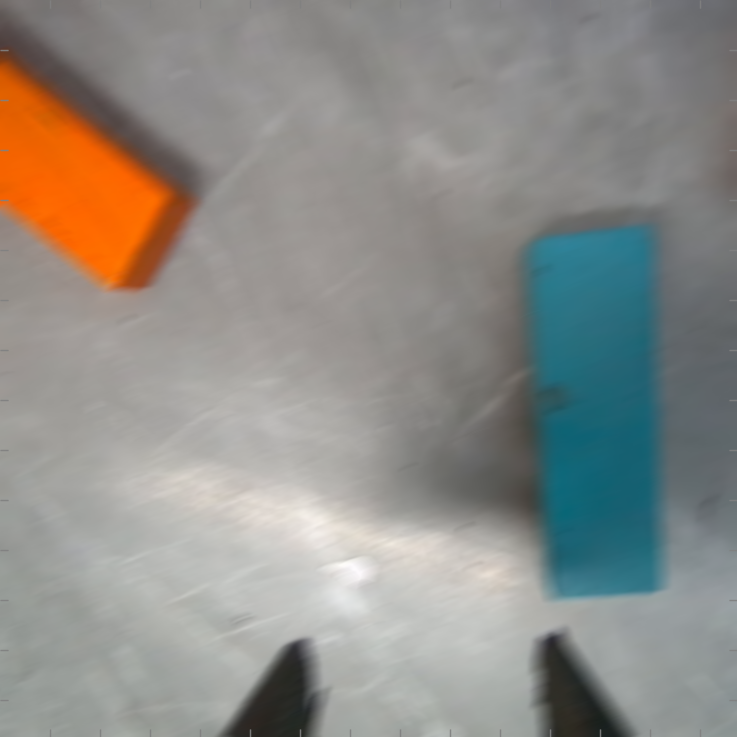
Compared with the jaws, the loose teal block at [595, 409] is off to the right.
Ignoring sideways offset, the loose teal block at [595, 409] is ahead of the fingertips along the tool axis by forty-seven millimetres.
